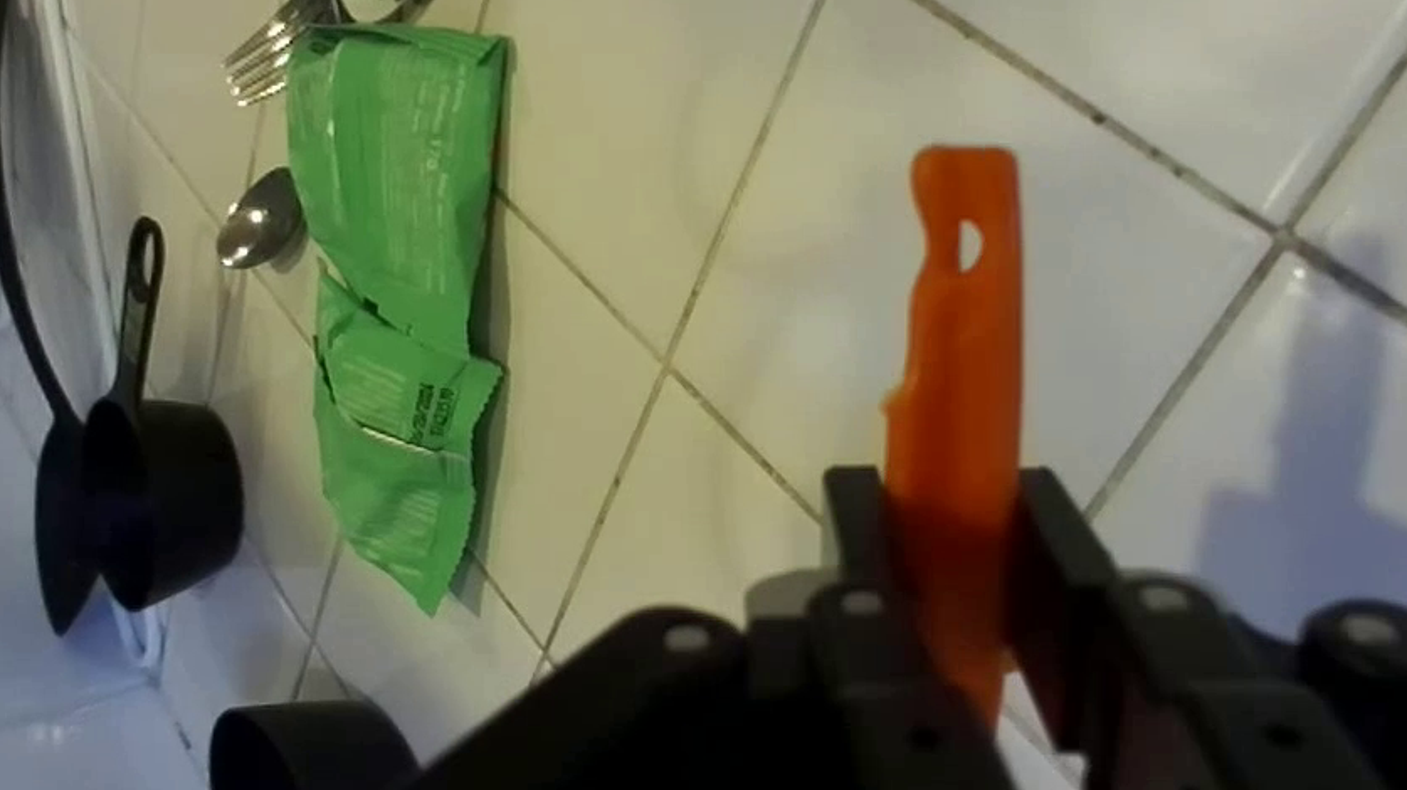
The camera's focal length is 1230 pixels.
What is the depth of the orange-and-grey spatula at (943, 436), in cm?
15.7
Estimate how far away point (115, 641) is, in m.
0.619
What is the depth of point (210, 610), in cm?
56.5
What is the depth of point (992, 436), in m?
0.155
